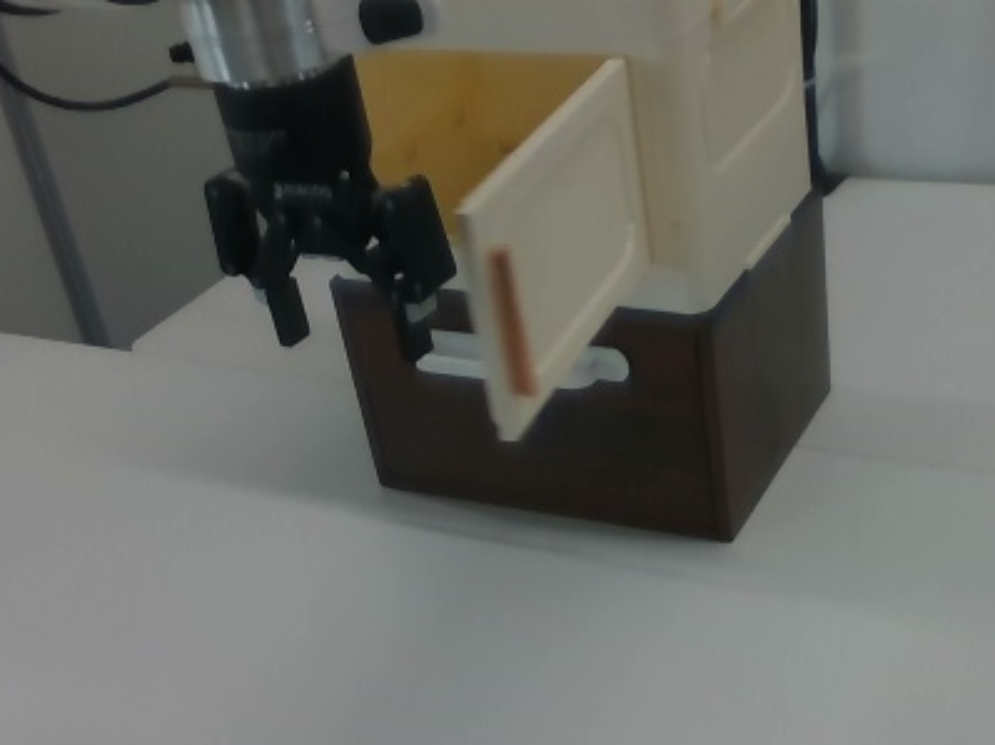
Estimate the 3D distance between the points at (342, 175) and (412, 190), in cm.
3.9
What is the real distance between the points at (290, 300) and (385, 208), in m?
0.123
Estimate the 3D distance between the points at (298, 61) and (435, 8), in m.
0.076
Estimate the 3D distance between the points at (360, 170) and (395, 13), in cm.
8.5
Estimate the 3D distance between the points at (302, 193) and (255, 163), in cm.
3.8
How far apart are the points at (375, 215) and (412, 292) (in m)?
0.047
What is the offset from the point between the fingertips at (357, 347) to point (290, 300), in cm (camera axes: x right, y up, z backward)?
-4.1, 2.9, -1.0
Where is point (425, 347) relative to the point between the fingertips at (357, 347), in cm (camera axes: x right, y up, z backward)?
4.3, -0.3, 3.5
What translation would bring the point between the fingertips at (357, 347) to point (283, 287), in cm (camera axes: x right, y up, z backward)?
-4.4, 3.5, -0.3
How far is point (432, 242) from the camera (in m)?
0.823
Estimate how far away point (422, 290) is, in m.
0.818
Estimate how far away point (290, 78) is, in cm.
77.6
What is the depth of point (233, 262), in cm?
88.2
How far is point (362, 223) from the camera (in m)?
0.819
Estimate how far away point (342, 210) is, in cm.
81.8
